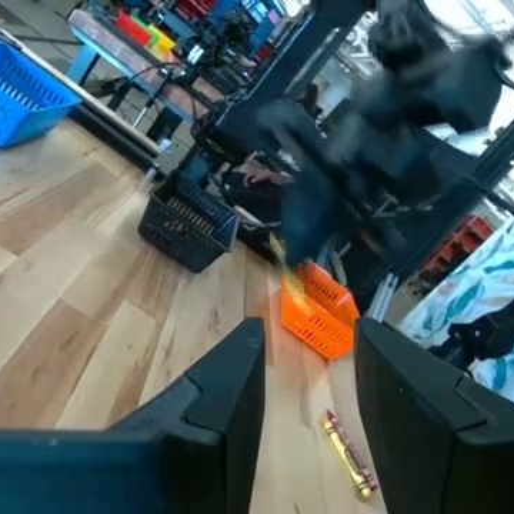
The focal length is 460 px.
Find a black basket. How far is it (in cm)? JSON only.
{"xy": [189, 223], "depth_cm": 52.6}
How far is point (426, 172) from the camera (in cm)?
37.3
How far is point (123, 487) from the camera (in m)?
0.034
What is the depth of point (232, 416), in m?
0.061
